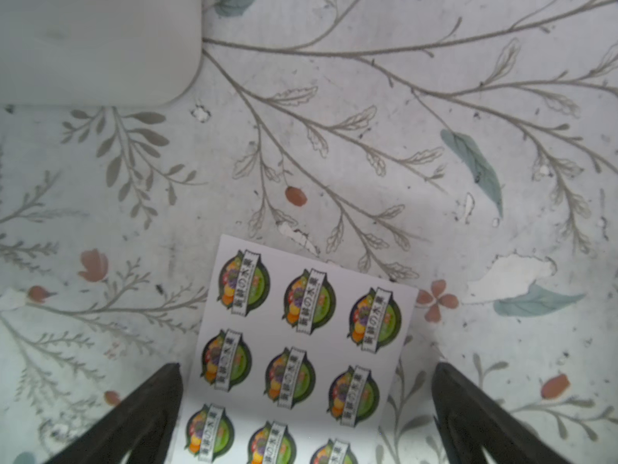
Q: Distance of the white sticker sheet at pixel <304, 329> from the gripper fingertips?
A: 0.016m
